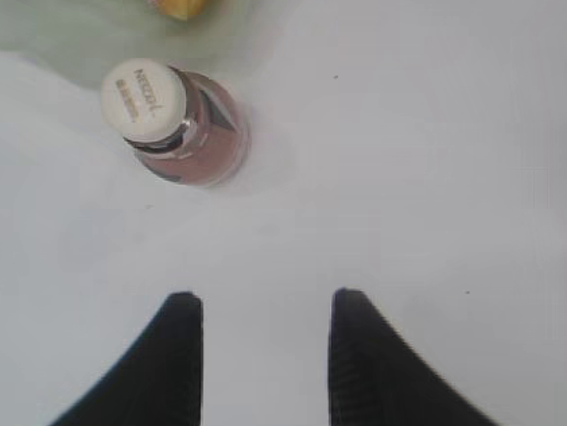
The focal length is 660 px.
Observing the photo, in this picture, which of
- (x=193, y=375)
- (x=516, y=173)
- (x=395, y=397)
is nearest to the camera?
(x=395, y=397)

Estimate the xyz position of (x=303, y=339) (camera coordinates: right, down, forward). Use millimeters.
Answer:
(12, 76, 408)

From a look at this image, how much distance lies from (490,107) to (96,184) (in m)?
0.25

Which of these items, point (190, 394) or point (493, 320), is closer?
point (190, 394)

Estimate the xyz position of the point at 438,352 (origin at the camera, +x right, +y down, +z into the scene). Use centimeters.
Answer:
(9.1, 8.2, 40.4)

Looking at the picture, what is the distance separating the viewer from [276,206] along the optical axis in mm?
408

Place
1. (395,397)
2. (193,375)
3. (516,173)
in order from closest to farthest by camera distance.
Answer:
(395,397) < (193,375) < (516,173)

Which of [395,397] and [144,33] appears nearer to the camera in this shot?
[395,397]

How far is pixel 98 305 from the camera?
0.41 metres

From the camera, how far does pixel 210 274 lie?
41.1cm

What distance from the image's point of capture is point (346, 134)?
40.6 cm

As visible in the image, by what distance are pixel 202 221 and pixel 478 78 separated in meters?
0.19

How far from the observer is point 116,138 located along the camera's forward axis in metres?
0.41

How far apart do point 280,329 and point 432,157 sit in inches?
5.47

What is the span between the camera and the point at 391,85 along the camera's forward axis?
40.4 centimetres

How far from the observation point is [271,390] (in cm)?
40.9

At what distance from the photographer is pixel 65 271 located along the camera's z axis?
41.6 cm

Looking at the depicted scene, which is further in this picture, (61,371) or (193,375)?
(61,371)

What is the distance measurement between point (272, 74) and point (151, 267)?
14.2cm

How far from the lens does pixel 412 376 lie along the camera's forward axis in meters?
0.09

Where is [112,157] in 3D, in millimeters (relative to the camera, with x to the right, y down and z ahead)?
(-108, -35, 413)

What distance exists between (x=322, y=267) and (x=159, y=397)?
0.33 m

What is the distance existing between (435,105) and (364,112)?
1.68 inches
